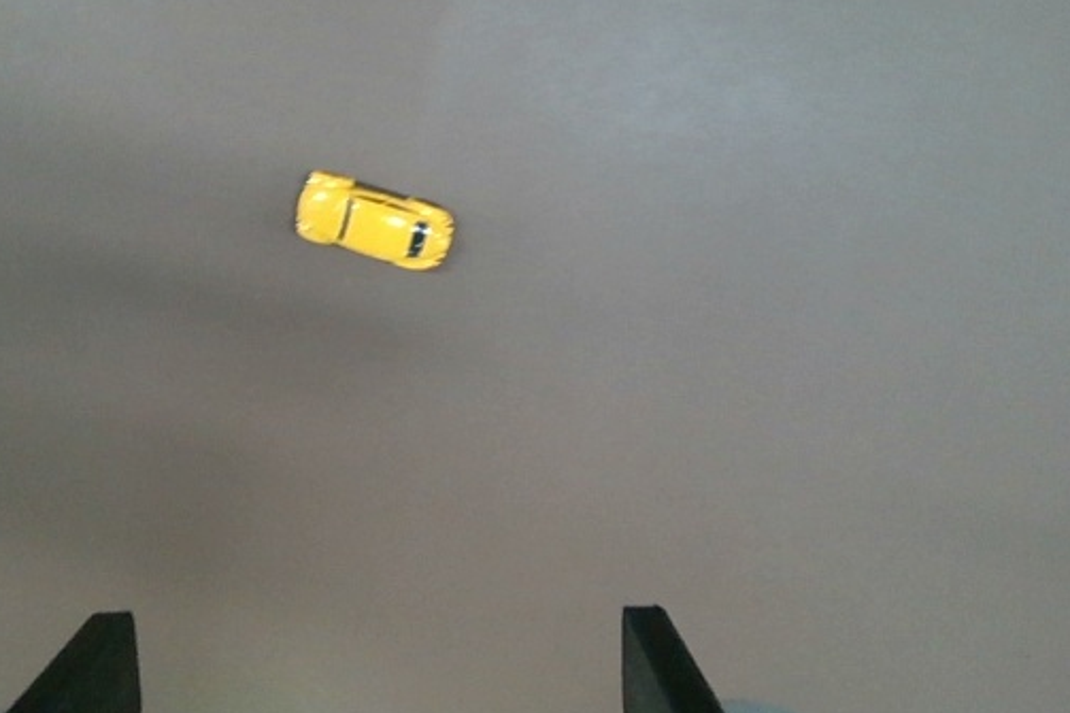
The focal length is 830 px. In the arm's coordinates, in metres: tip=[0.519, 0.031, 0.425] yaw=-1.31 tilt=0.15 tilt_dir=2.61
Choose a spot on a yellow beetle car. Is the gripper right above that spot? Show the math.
Yellow beetle car: at (386, 226)
Going straight down, the gripper lands at: (480, 271)
Offset right in the image ≈ -0.060 m
Offset up in the image ≈ 0.036 m
Image right, in the arm's axes = (cos(yaw), sin(yaw)) = (cos(-1.31), sin(-1.31)) = (0.258, -0.966)
Image up, in the arm's axes = (-sin(yaw), cos(yaw)) = (0.966, 0.258)
Move = offset right × image right + offset up × image up = -0.060 × (0.258, -0.966) + 0.036 × (0.966, 0.258) = (0.019, 0.067) m
Target = tip + move = (0.519, 0.031) + (0.019, 0.067) = (0.538, 0.098) m
Distance to move = √(0.019² + 0.067²) = 0.070 m
Lined up (within 0.02 m)? 0.070 ≥ 0.02, so no
